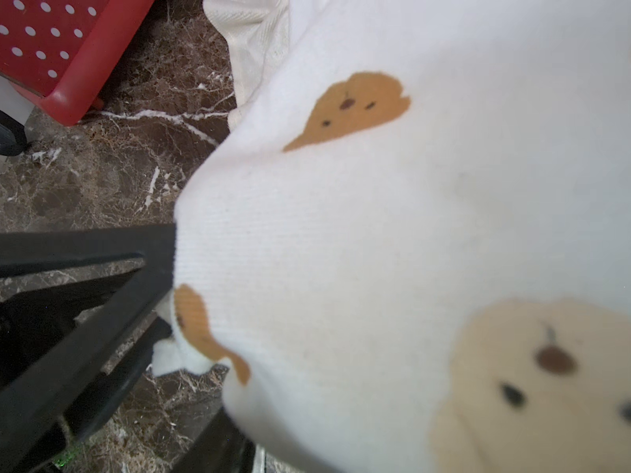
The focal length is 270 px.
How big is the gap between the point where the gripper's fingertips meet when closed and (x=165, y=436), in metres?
0.20

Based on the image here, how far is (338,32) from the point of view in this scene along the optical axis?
0.334 feet

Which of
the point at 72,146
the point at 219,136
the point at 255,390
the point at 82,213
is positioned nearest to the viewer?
the point at 255,390

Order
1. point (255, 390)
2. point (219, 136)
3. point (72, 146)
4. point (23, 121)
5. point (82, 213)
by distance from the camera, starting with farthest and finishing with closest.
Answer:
point (23, 121), point (72, 146), point (82, 213), point (219, 136), point (255, 390)

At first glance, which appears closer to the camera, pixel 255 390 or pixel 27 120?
pixel 255 390

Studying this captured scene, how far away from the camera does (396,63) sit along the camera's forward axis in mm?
85

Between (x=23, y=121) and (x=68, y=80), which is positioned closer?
(x=68, y=80)

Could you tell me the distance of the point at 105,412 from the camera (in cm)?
11.8

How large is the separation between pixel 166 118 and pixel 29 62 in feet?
0.39

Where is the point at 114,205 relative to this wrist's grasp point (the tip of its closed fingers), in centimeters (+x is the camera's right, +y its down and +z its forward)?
(-20.9, -8.0, 18.2)

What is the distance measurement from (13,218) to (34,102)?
125 mm

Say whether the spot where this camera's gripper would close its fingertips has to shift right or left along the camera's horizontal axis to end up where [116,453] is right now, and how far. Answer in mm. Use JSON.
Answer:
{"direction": "left", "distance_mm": 168}

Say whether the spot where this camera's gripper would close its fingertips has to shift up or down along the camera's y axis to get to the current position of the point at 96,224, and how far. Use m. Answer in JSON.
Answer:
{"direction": "up", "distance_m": 0.062}

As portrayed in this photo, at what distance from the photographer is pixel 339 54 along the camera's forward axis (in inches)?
3.90

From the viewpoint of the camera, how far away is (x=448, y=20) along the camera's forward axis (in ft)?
0.26

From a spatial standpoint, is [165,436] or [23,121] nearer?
[165,436]

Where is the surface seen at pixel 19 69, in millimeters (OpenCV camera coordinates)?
(-270, -142, 248)

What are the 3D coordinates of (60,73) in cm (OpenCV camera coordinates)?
(-25.2, -15.0, 26.8)

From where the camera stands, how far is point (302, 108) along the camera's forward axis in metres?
0.10

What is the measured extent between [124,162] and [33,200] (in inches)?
4.95

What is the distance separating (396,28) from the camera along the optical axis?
89mm

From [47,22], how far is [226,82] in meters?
0.16

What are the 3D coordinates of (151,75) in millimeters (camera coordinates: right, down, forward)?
(-183, -168, 300)

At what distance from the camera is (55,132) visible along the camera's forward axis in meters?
0.32

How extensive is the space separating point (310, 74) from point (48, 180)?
36.6 centimetres

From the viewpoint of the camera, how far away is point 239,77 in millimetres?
249

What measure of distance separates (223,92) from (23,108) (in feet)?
0.89
